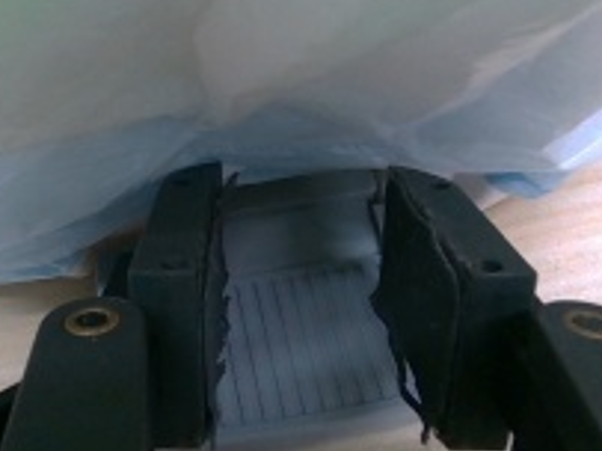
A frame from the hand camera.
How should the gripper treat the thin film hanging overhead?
Gently, without snagging or tearing it.
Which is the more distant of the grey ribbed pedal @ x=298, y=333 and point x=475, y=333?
grey ribbed pedal @ x=298, y=333
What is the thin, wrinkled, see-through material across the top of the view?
It looks like a translucent plastic bag or sheet.
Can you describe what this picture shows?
Two black gripper fingers reach toward a grey ribbed piece resting on a pale wood-like surface, with thin translucent plastic hanging above.
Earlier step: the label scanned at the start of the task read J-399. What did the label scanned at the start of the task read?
The label read J-399.
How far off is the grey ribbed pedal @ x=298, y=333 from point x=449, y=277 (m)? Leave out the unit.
0.034
